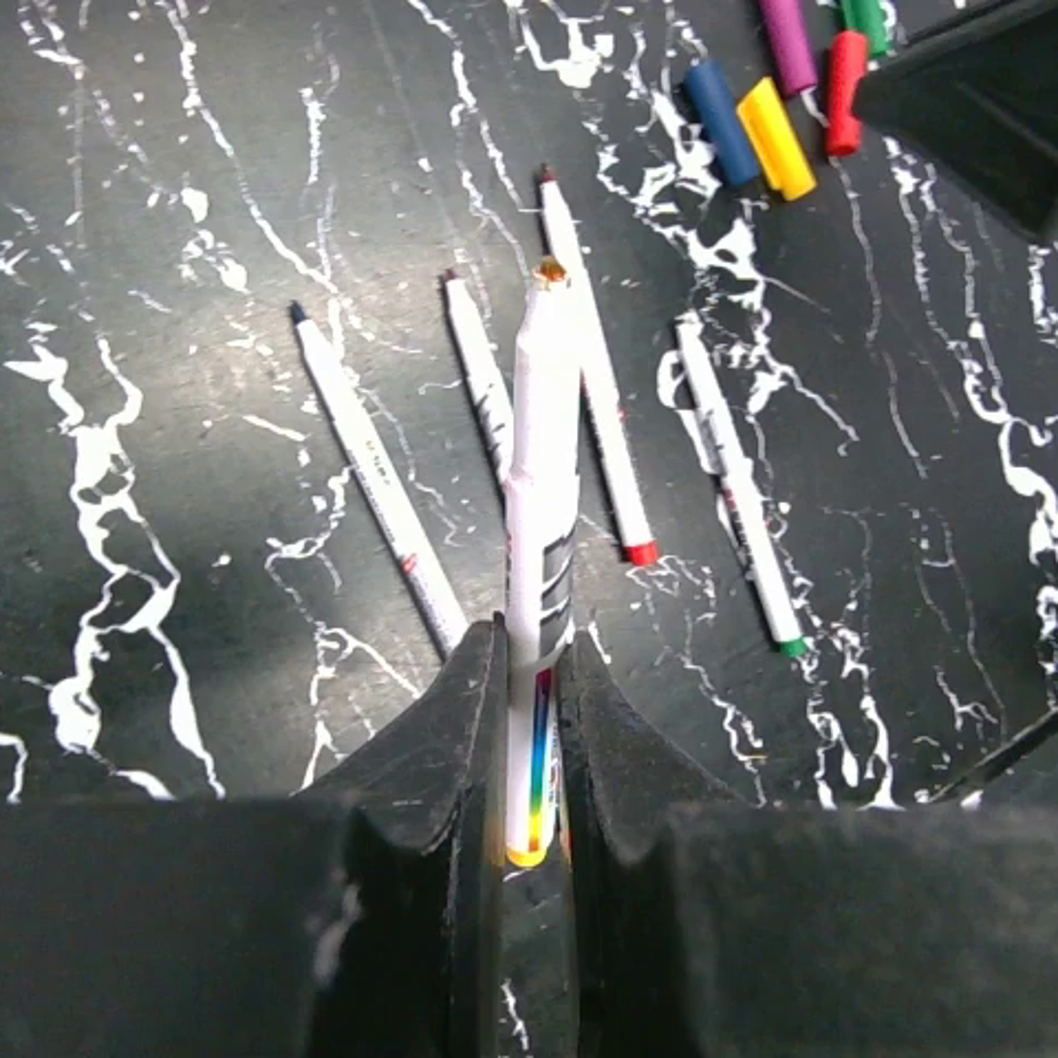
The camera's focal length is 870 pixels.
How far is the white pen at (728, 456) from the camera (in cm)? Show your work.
Actual size ≈ 13.1 cm
Edges: (682, 315), (795, 656)
Size in the image = √((795 - 682)² + (656 - 315)²) = 359 px
Distance = focal length · actual size / size in the image = 870 · 13.1 / 359 = 31.7 cm
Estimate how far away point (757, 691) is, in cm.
32.5
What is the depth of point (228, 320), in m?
0.247
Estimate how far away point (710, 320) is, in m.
0.310
